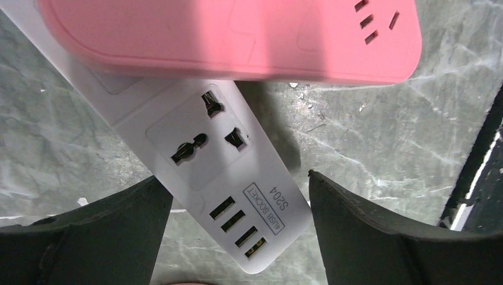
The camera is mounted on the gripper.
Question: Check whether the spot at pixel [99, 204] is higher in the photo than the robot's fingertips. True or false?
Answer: False.

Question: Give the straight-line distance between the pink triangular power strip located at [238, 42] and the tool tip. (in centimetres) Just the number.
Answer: 8.9

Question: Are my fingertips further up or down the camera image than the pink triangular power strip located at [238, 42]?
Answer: Down.

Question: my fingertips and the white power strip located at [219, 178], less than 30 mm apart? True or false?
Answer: False.

